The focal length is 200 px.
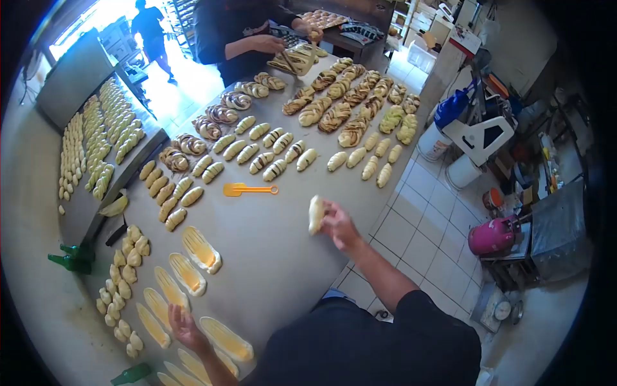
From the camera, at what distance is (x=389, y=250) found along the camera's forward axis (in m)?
1.387

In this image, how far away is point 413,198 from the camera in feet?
5.052

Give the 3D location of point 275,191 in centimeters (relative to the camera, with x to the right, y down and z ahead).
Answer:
(-7.3, -1.1, 64.6)

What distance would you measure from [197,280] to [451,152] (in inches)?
99.17

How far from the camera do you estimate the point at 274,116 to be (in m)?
0.810

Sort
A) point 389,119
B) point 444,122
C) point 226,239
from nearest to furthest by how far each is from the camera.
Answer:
point 226,239
point 389,119
point 444,122

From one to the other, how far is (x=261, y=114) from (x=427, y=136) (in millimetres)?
1607

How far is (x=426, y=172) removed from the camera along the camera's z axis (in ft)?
5.278

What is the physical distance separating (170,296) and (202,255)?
20.1 cm

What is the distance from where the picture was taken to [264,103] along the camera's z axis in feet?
2.731

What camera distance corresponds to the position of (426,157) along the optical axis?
5.365 ft

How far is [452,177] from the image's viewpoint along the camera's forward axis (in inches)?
61.35

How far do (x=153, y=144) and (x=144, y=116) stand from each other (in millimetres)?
231

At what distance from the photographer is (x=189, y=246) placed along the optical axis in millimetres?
583

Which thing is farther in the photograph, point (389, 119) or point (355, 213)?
point (389, 119)

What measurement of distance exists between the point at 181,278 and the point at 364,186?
0.707 m

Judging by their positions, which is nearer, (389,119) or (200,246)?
(200,246)

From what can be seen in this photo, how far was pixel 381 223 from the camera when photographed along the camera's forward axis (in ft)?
4.721

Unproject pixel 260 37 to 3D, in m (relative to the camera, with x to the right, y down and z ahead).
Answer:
(-0.136, -0.581, 0.549)

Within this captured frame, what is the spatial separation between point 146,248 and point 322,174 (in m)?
0.711

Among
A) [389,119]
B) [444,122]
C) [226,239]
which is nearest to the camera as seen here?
[226,239]

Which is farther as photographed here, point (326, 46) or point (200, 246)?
point (326, 46)

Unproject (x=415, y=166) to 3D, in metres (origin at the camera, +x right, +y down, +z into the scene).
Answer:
(1.122, -0.270, 1.631)
